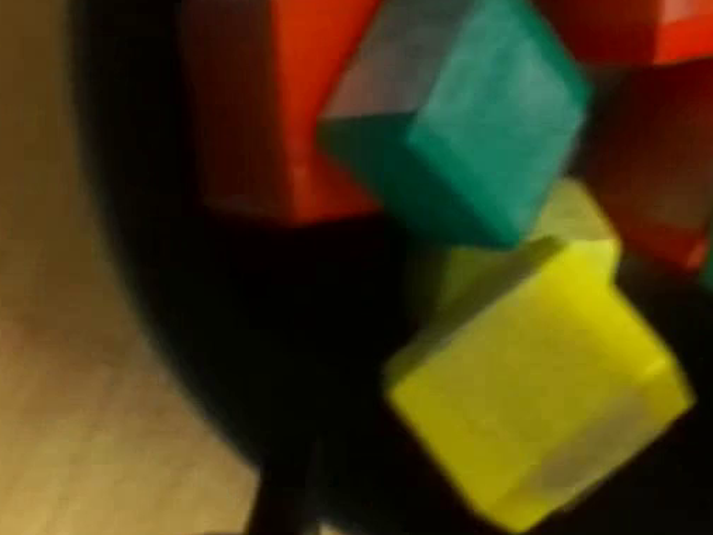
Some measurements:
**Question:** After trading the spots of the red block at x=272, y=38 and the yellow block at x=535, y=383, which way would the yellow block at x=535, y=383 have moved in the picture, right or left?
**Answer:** left

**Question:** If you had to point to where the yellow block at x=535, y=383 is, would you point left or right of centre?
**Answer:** right

